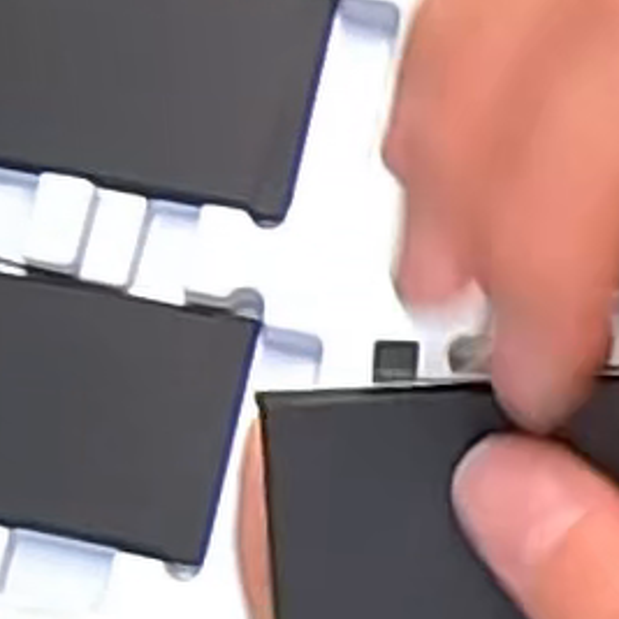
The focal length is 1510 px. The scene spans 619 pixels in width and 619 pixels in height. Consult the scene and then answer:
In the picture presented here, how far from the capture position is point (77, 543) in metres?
0.290

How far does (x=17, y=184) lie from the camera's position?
312 millimetres

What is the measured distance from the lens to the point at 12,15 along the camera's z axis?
1.057 ft

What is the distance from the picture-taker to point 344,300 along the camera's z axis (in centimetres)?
29.2

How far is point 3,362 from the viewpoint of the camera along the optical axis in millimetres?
302

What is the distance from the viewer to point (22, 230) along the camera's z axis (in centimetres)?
30.8

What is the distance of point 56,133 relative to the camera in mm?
314

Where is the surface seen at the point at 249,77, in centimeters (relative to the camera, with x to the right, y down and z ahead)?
(-1.2, -4.7, 31.4)

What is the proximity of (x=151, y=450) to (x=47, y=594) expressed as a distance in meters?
0.034

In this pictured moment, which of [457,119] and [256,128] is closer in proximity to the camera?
[457,119]

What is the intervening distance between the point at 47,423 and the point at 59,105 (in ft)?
0.216

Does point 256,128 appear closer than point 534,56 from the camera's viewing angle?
No

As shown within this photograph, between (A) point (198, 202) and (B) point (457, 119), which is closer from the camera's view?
(B) point (457, 119)

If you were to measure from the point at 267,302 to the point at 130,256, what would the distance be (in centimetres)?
3.1

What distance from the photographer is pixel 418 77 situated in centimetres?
19.8

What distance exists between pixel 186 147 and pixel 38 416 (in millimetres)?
62

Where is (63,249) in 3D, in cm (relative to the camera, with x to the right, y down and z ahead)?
(-4.9, -1.2, 30.6)

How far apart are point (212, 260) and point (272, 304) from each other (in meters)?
0.016

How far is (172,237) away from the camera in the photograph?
30.5 cm

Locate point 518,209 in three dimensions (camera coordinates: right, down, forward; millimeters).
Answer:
(24, -11, 171)

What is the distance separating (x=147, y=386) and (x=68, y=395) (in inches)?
0.62
